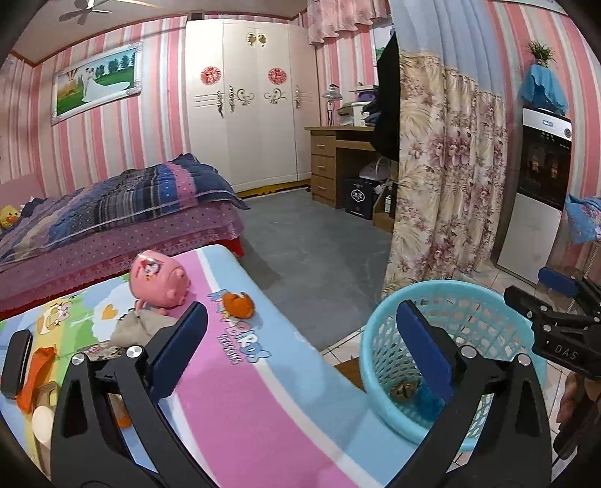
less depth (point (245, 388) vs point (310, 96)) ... point (245, 388)
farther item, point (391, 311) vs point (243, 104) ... point (243, 104)
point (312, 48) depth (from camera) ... 217 cm
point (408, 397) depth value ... 29 cm
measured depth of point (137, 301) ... 27 cm
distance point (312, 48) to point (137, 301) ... 314 cm
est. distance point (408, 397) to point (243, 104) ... 258 cm
